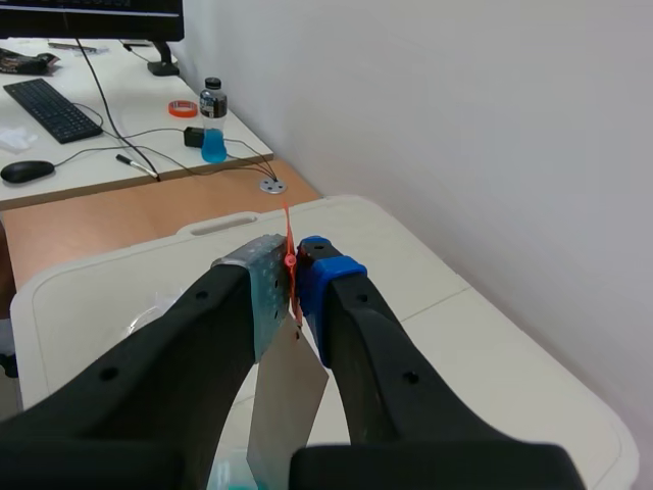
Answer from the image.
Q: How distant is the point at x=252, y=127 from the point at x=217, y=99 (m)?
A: 0.295 m.
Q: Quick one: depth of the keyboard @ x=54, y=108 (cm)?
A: 115.2 cm.
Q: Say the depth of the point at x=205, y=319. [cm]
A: 8.2 cm.
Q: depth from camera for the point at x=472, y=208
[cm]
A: 72.0 cm.
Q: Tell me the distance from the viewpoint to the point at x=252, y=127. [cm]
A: 129.2 cm.
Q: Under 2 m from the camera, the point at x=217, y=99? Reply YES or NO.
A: YES.
